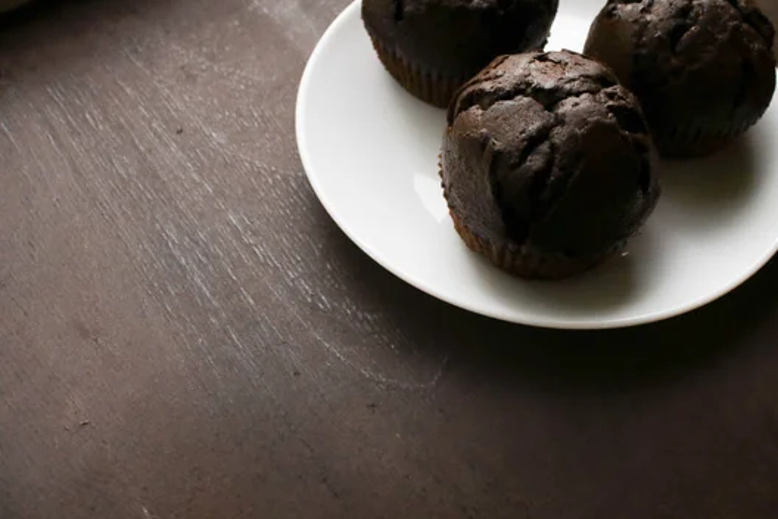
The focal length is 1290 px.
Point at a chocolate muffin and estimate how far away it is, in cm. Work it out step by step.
Location: (547, 164)
Opposite edges: (526, 55), (568, 273)
Apparent size = √((568 - 526)² + (273 - 55)²) = 222 px
True size ≈ 7.2 cm
Distance = focal length · true size / apparent size = 1290 · 7.2 / 222 = 41.8 cm
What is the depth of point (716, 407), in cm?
42.2
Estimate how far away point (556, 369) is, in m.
0.432
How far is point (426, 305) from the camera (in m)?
0.444
